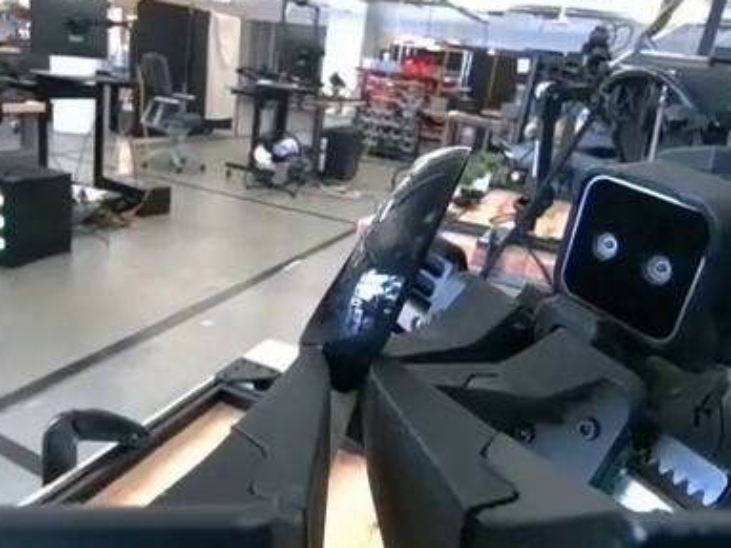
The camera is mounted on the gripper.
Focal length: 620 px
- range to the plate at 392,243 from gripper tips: 2.6 cm
